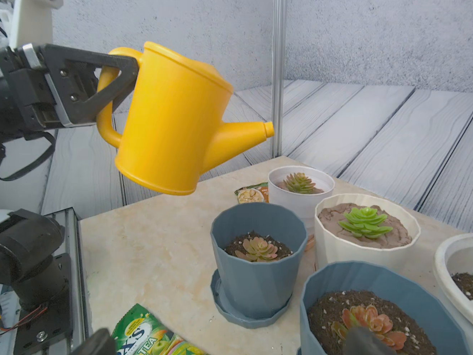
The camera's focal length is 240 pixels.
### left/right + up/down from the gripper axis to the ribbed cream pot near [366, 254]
right: 164 mm, down: 107 mm

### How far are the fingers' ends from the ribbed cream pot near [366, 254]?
approx 263 mm

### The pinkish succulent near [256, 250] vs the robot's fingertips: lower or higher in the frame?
higher

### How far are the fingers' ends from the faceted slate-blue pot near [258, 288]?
approx 228 mm

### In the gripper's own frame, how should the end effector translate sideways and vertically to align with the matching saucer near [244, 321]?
right: 16 mm, down: 220 mm

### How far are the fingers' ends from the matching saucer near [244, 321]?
approx 280 mm

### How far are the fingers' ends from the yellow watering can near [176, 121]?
approx 180 mm

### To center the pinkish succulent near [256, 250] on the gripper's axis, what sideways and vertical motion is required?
right: 33 mm, down: 143 mm

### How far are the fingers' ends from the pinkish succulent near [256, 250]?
approx 269 mm

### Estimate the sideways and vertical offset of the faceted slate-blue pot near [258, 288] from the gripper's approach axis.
right: 31 mm, down: 153 mm

